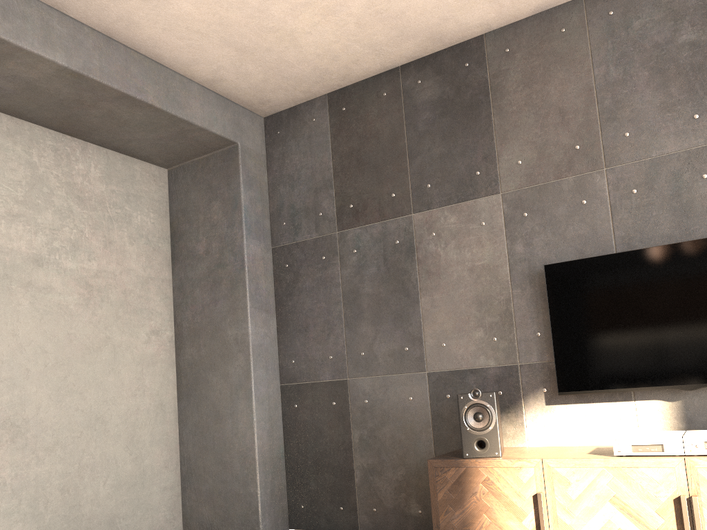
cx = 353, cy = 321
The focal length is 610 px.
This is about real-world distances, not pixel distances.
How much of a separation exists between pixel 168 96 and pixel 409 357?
88.1 inches

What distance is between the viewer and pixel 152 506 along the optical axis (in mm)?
4238

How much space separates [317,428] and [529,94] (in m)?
2.52

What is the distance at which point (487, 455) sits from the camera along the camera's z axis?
3.10 m

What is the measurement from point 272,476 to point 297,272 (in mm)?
1448

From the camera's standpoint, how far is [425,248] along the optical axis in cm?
387

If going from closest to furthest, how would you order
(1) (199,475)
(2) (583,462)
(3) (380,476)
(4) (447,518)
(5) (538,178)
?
1. (2) (583,462)
2. (4) (447,518)
3. (5) (538,178)
4. (3) (380,476)
5. (1) (199,475)

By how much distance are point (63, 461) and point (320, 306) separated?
1.90 metres

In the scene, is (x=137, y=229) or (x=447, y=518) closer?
(x=447, y=518)

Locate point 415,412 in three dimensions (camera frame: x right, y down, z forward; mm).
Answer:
(390, 577, 3843)

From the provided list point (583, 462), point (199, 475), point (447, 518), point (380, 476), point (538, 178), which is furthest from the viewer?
point (199, 475)

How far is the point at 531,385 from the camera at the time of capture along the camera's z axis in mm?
3474

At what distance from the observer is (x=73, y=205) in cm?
400

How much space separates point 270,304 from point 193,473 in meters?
1.35

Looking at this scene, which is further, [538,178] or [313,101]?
[313,101]

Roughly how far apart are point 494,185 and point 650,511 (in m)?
1.97

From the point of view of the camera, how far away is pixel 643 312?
10.2 ft

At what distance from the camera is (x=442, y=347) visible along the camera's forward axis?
148 inches

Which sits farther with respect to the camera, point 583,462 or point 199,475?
point 199,475

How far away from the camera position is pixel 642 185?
3226 millimetres

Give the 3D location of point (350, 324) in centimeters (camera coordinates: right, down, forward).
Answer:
(-2, 3, 413)

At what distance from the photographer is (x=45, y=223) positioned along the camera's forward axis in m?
3.82

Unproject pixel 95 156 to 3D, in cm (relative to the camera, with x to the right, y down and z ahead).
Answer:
(-177, -113, 420)
